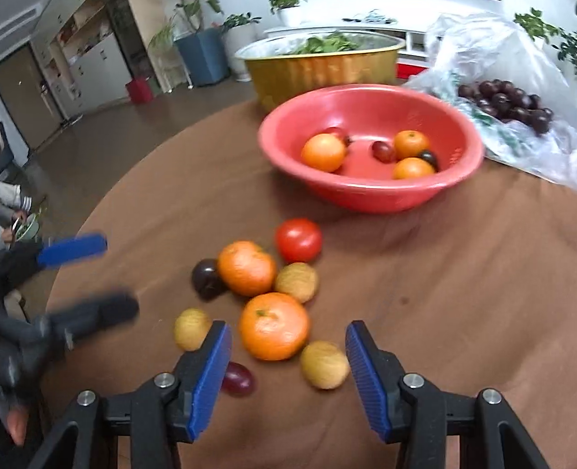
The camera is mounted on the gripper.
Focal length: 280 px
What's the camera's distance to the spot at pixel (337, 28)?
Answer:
1.47m.
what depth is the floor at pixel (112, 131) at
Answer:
2.14m.
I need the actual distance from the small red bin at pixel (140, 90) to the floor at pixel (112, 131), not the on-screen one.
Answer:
0.59m.
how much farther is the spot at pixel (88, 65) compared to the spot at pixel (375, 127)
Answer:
2.28m.
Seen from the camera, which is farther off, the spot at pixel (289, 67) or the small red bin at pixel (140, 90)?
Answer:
The small red bin at pixel (140, 90).
